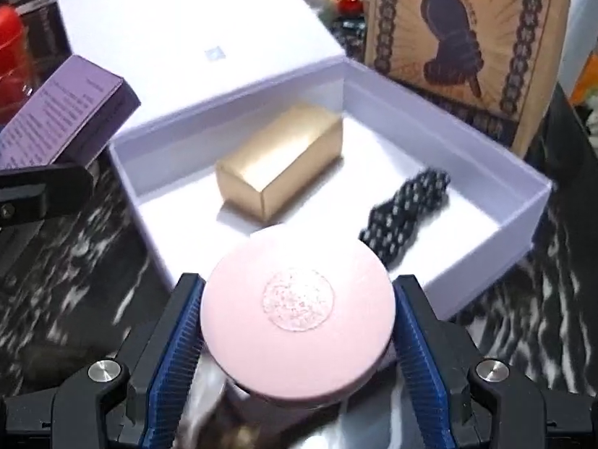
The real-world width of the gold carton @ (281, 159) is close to 0.054 metres.
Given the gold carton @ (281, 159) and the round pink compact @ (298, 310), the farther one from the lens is the gold carton.
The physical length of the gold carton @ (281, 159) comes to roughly 0.108 metres.
